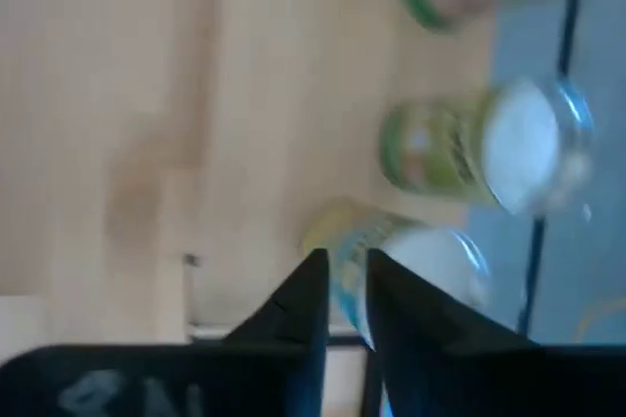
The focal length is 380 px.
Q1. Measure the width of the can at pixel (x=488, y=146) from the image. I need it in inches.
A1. 2.2 in

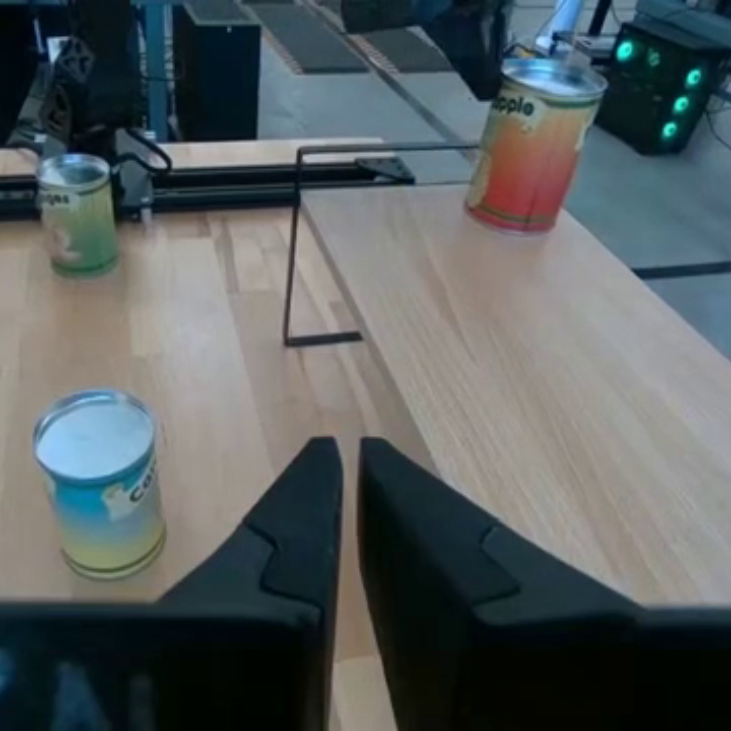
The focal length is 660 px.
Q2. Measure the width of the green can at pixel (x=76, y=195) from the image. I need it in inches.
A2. 2.6 in

